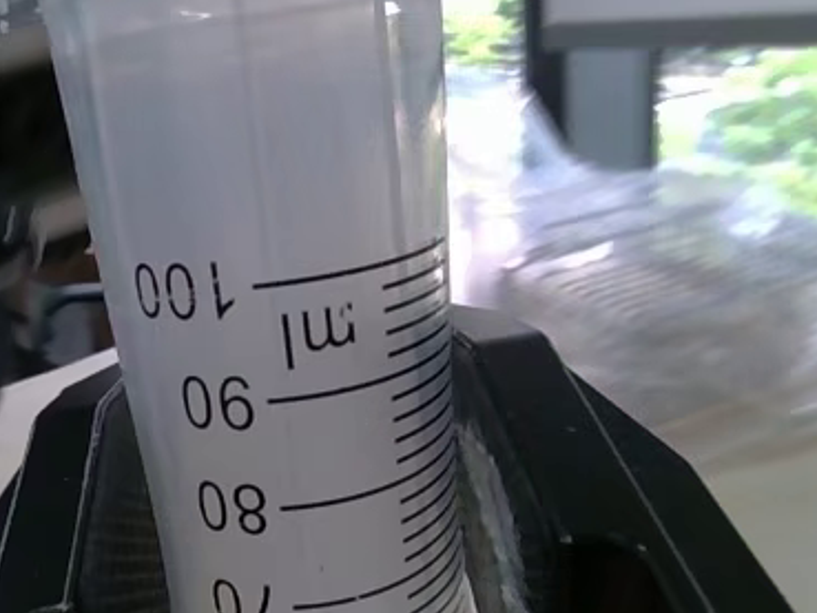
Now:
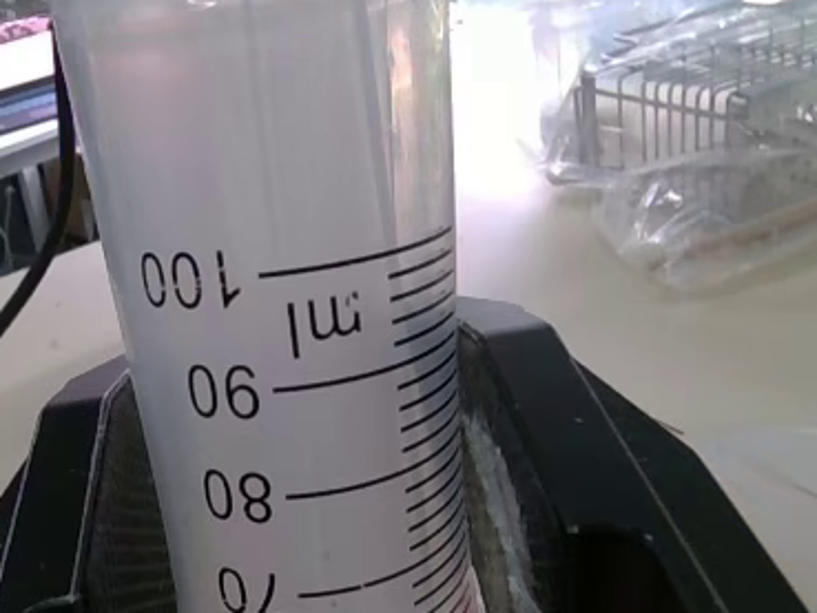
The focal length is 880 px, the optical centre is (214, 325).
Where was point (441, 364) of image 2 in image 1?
on the gripper
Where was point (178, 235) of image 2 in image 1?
moved
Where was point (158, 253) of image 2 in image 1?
moved
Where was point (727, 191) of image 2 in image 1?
[636, 389]
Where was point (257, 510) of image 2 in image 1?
moved
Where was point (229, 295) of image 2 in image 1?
moved
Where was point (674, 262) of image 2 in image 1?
hidden
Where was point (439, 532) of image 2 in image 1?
on the gripper
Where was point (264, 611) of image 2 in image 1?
moved
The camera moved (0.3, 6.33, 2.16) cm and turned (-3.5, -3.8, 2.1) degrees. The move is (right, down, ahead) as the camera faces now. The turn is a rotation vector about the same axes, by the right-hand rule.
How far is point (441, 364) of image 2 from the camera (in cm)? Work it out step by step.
In image 1: it moves with the camera, so can't triangulate
Depth by eye ≈ 8.0 cm
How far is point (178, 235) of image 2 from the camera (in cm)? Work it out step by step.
In image 1: it moved, so can't triangulate
Depth by eye ≈ 7.4 cm
